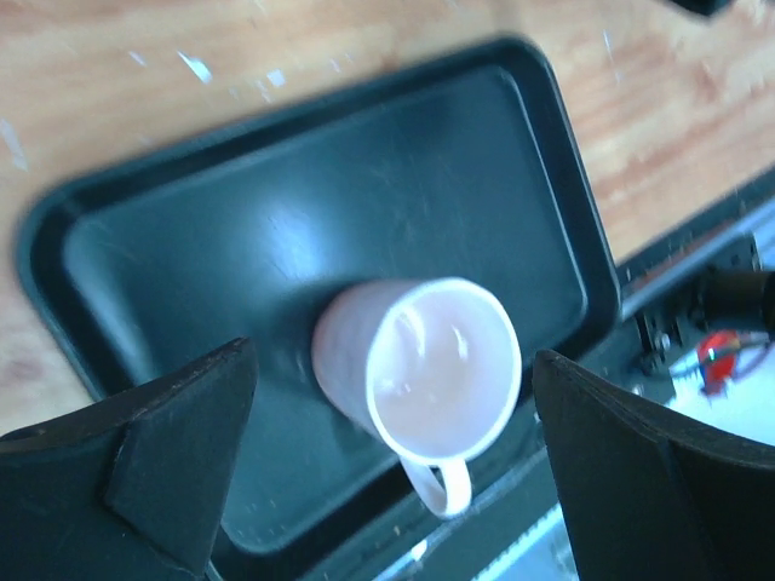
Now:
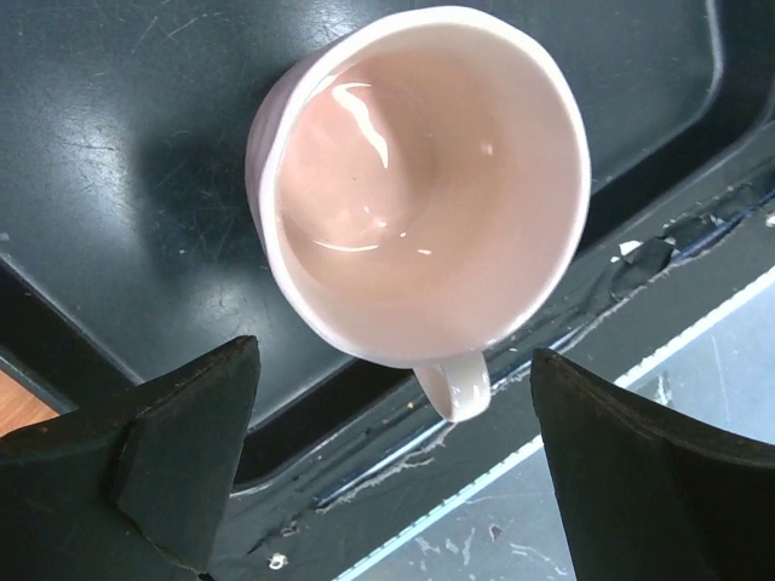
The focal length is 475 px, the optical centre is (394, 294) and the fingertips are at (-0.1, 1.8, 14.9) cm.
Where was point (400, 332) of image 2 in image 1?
[421, 445]
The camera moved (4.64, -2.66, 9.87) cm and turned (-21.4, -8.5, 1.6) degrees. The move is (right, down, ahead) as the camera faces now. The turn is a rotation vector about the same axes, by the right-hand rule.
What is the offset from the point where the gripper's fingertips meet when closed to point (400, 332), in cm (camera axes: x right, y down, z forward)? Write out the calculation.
Same point in image 1: (421, 445)
Lens distortion: small
Corrected for the turn = (421, 445) rotated by (21.4, 8.5, -1.6) degrees = (492, 262)
Parallax in x = 492 - 400 = 92 px
Pixels from centre = 492 - 394 = 98 px
Depth = (focal length * move right - pixels from centre * move ahead) / parallax = (475 * 4.64 - 98 * 9.87) / 92 = (2204 - 967.26) / 92 = 1236.74 / 92 = 13.4 cm
Right of the camera = (x - centre x) * depth / focal length = (400 - 394) * 13.4 / 475 = 0.2 cm
Down from the camera = (y - centre y) * depth / focal length = (332 - 294) * 13.4 / 475 = 1.1 cm
Offset = (right, down, depth) - fingertips = (0.2, 1.1, 13.4) - (-0.1, 1.8, 14.9) = (0.3, -0.7, -1.5) cm
Between the fingers? maybe
